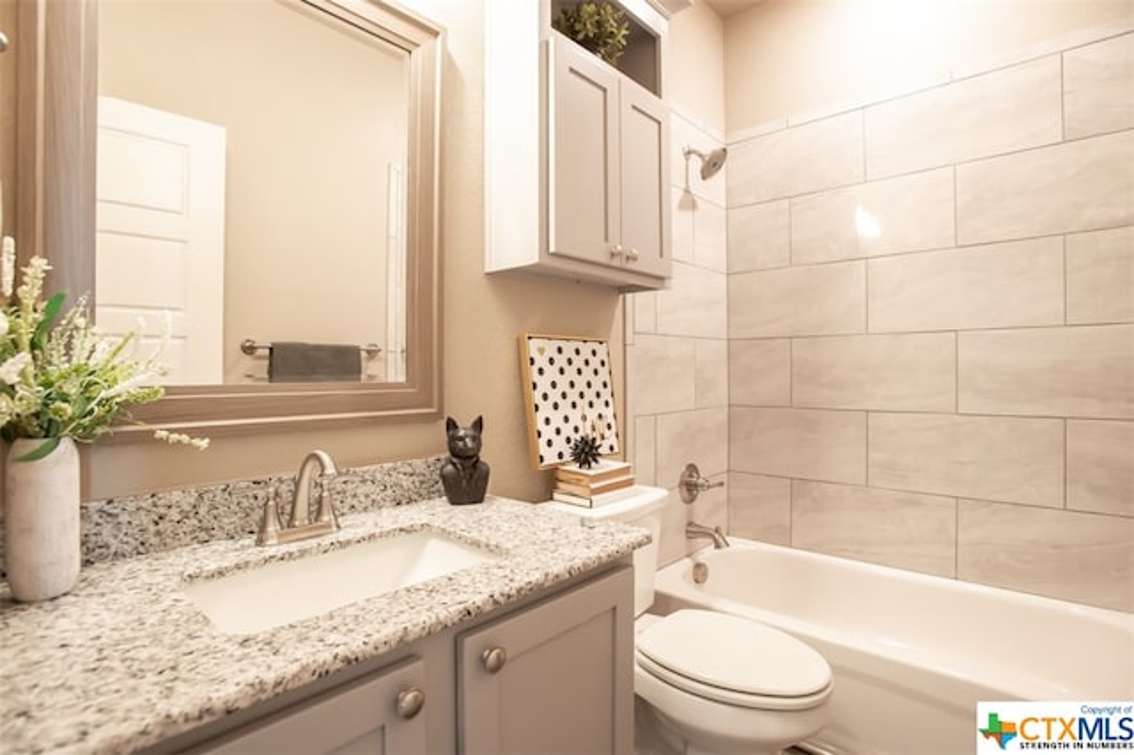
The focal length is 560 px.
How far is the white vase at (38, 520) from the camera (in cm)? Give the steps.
Opposite edges: (41, 440), (40, 601)
Physical size ≈ 21.9 cm
Size in the image = sqrt((41 - 40)^2 + (601 - 440)^2) = 161 px
Depth = focal length * physical size / size in the image = 560 * 21.9 / 161 = 76.2 cm
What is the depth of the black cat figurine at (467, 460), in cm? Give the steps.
Opposite edges: (450, 416), (454, 505)
Physical size ≈ 21.2 cm
Size in the image = sqrt((454 - 450)^2 + (505 - 416)^2) = 89 px
Depth = focal length * physical size / size in the image = 560 * 21.2 / 89 = 133.4 cm
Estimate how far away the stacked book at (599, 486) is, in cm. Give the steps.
Opposite edges: (553, 489), (635, 478)
Physical size ≈ 24.3 cm
Size in the image = sqrt((635 - 553)^2 + (489 - 478)^2) = 83 px
Depth = focal length * physical size / size in the image = 560 * 24.3 / 83 = 164.0 cm
